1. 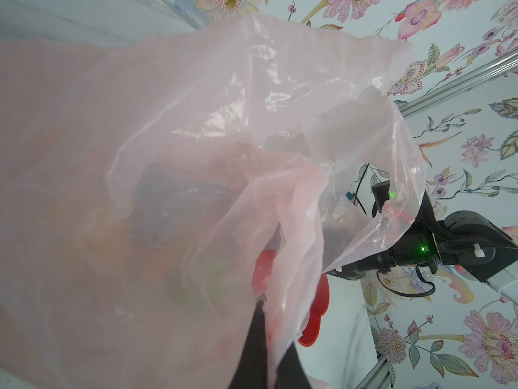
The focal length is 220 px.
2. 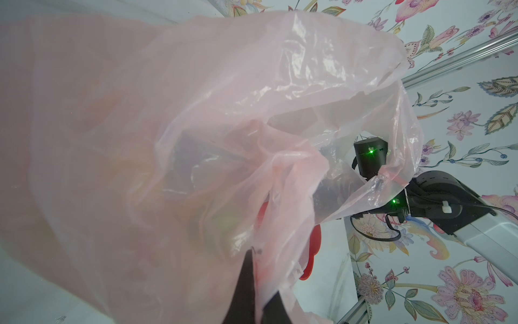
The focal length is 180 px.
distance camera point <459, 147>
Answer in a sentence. Point <459, 147> has a depth from the camera of 60.8cm.
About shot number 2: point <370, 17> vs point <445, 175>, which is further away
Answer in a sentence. Comparing point <445, 175> and point <370, 17>, the more distant object is point <370, 17>.
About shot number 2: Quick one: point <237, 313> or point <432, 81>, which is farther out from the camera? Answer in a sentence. Between point <237, 313> and point <432, 81>, the one that lies farther from the camera is point <432, 81>.
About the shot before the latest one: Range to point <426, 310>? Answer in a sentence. The image puts point <426, 310> at a depth of 64.5cm.
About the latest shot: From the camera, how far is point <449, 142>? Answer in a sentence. Point <449, 142> has a depth from the camera of 62.9cm.
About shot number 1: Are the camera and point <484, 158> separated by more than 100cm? No
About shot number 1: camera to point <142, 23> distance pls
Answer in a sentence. The estimated depth of point <142, 23> from the camera is 35.8cm.
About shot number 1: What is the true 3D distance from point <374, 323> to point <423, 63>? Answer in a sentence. The estimated distance from point <423, 63> to point <374, 323> is 80.2cm.
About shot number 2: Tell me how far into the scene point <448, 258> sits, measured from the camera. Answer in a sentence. Judging by eye, point <448, 258> is 57.2cm from the camera.
